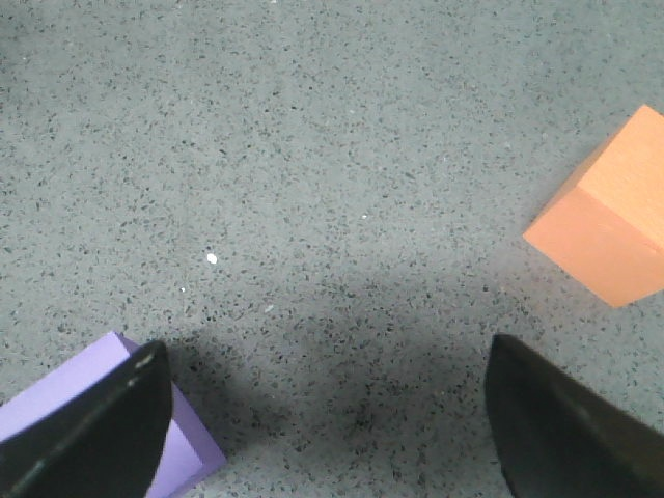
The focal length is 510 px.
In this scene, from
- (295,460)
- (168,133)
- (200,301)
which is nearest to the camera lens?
(295,460)

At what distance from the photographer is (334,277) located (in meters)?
0.263

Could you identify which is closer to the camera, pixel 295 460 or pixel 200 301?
pixel 295 460

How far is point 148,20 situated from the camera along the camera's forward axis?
31.6 cm

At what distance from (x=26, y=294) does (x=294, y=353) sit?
133 millimetres

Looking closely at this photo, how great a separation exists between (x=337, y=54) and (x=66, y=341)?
21.9 cm

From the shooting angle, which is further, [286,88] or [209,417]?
[286,88]

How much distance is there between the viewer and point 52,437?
76 mm

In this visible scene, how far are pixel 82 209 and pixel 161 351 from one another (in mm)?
189

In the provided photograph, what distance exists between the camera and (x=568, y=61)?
1.066ft

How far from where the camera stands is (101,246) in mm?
261

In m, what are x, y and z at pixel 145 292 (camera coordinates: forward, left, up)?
(0.254, 0.091, -0.027)

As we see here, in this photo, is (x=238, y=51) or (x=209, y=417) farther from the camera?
(x=238, y=51)

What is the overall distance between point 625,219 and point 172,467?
0.200 m

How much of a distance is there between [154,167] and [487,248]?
0.608ft

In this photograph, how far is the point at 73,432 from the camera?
3.05 inches

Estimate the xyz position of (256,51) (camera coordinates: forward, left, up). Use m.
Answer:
(0.313, 0.044, 0.113)

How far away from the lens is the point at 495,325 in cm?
25.9

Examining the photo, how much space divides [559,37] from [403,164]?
0.144 metres

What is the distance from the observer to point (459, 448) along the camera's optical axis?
0.237 metres

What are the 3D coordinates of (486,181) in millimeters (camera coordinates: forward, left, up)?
(290, -89, 32)

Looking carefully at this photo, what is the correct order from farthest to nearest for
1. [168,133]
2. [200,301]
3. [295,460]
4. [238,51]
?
[238,51]
[168,133]
[200,301]
[295,460]

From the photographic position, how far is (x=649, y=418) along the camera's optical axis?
0.247 meters
